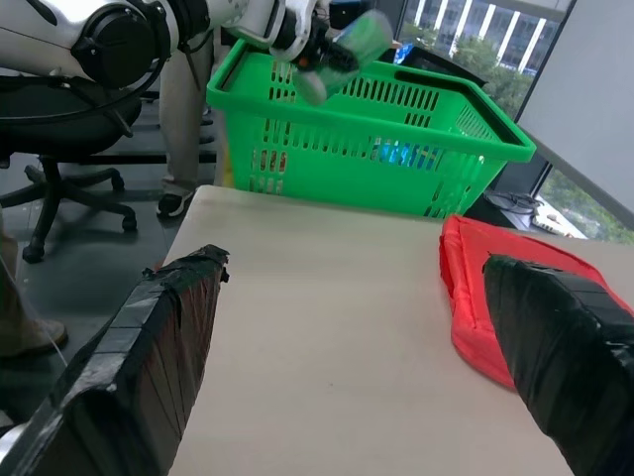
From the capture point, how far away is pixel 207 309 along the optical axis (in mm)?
88

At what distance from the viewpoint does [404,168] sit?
0.49 meters

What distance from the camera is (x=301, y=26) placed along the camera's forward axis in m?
0.40

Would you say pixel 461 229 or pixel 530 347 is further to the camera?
pixel 461 229

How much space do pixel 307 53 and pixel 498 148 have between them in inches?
9.92

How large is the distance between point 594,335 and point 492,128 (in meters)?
0.55

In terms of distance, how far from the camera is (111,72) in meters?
0.29

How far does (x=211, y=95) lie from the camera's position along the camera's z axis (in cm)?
42.3

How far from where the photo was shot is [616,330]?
6.0 cm

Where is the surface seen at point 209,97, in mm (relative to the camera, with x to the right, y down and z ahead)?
(-111, -153, 425)

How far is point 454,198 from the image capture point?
1.723ft

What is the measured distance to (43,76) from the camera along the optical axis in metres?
0.29

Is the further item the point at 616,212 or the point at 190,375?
the point at 616,212

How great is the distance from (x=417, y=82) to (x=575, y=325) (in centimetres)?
70.4

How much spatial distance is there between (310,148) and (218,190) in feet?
0.41

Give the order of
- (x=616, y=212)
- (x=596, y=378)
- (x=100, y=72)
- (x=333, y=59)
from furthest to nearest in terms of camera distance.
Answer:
(x=616, y=212) → (x=333, y=59) → (x=100, y=72) → (x=596, y=378)

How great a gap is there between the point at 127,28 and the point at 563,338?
0.33 meters

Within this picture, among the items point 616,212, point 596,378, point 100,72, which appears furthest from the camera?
point 616,212

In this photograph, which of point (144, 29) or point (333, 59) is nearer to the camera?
point (144, 29)

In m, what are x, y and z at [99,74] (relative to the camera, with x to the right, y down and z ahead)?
(-0.160, -0.123, 0.292)

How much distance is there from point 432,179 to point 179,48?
32.6 centimetres

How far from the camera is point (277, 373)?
29.6 centimetres

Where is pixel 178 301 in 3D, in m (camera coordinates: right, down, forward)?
(-0.024, 0.012, 0.071)
